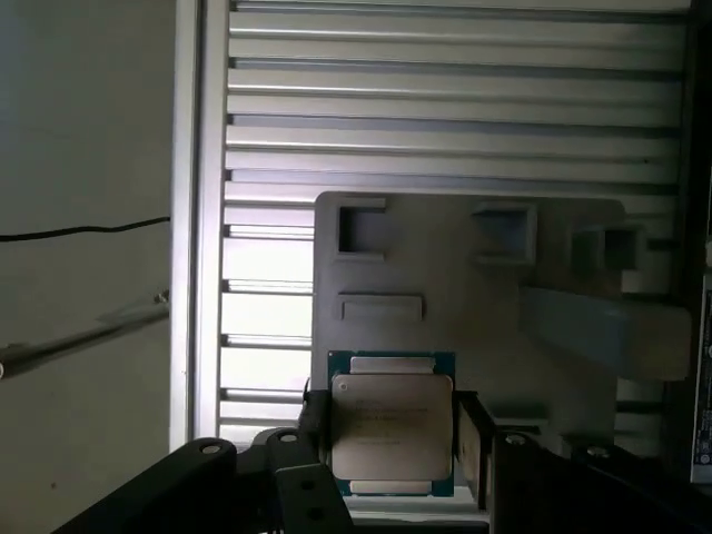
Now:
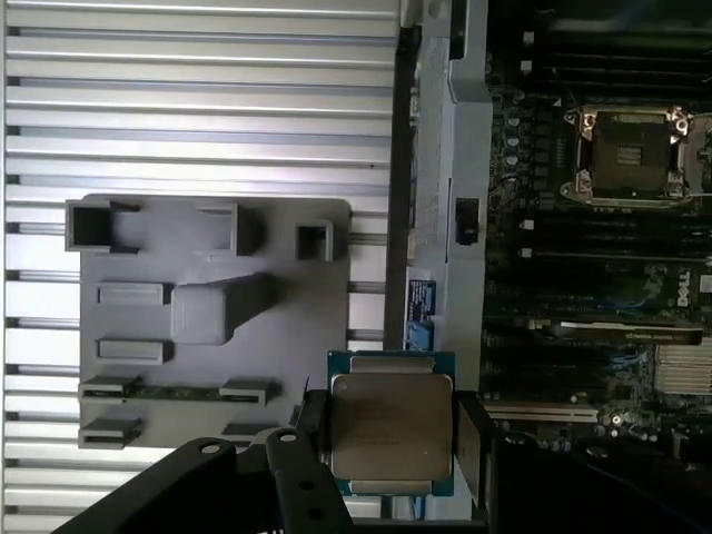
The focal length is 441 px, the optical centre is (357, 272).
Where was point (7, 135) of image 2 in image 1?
[226, 124]
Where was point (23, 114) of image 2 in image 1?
[247, 100]
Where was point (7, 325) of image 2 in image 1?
[221, 343]
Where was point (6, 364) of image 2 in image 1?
[219, 388]
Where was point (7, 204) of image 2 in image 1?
[225, 203]
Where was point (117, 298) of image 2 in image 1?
[364, 313]
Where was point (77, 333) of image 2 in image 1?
[304, 353]
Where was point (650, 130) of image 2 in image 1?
out of view
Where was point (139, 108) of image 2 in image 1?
[381, 93]
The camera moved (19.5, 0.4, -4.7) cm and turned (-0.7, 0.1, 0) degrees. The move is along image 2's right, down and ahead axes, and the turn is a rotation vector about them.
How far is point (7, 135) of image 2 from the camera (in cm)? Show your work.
Same point in image 1: (226, 124)
Lens distortion: small
Without the rotation = (226, 124) rotated by (0.7, -0.1, 0) degrees = (225, 118)
Disparity in x = 225 − 7 = 218 px
Pixels from centre = 225 − 357 = -132 px
Depth = (focal length × move right − pixels from centre × move ahead) ÷ disparity = (441 × 19.5 − (-132) × (-4.7)) ÷ 218 = (8599.5 − 620.4) ÷ 218 = 7979.1 ÷ 218 = 36.6 cm
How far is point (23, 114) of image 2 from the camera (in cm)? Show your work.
Same point in image 1: (247, 100)
Lens distortion: small
Without the rotation = (247, 100) rotated by (0.7, -0.1, 0) degrees = (246, 94)
Disparity in x = 246 − 23 = 223 px
Pixels from centre = 246 − 357 = -111 px
Depth = (focal length × move right − pixels from centre × move ahead) ÷ disparity = (441 × 19.5 − (-111) × (-4.7)) ÷ 223 = (8599.5 − 521.7) ÷ 223 = 8077.8 ÷ 223 = 36.2 cm
